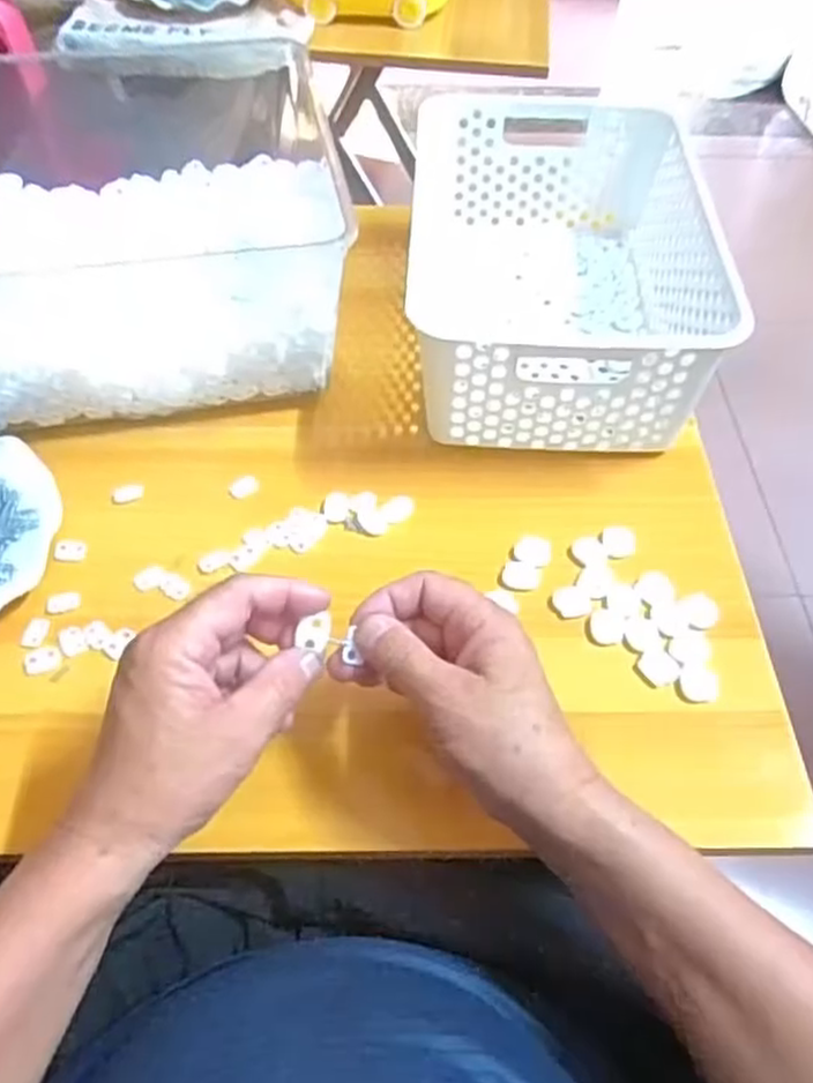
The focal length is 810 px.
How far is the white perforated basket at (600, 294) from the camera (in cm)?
61.1
